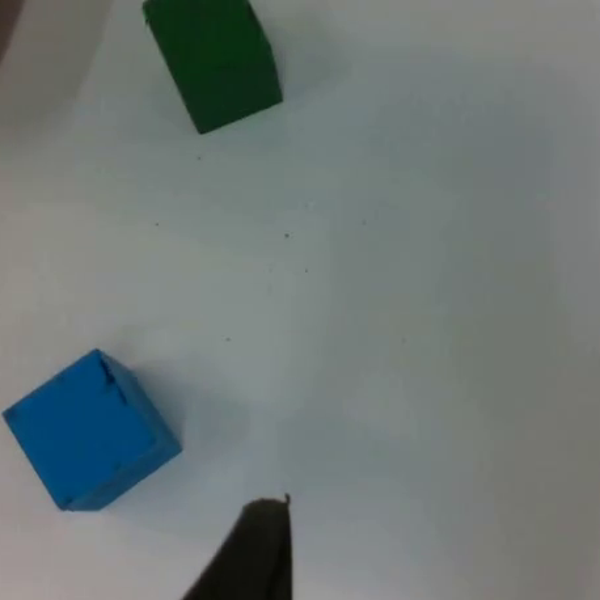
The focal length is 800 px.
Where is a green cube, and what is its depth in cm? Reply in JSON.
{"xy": [211, 59], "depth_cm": 37.9}
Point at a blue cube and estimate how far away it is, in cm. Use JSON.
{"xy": [92, 430], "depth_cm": 34.0}
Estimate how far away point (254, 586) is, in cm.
9.0
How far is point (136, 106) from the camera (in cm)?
43.1
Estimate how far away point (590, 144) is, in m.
0.413
